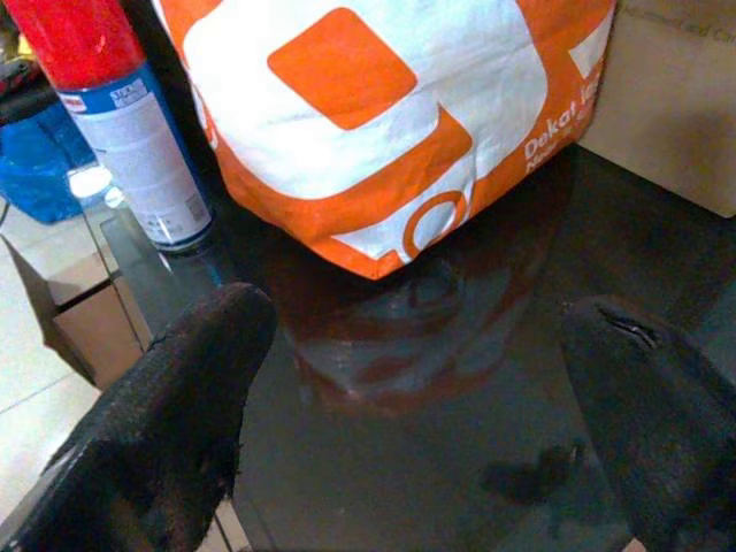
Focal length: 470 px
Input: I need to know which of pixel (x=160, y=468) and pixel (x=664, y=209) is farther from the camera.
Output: pixel (x=664, y=209)
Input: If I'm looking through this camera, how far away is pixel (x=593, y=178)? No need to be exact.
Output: approximately 40 cm
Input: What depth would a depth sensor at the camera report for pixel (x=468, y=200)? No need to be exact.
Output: approximately 34 cm
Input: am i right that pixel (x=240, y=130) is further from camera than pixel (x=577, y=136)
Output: nope
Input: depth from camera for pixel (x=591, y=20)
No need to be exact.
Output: approximately 30 cm
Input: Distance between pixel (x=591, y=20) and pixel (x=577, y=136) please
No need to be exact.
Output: approximately 11 cm
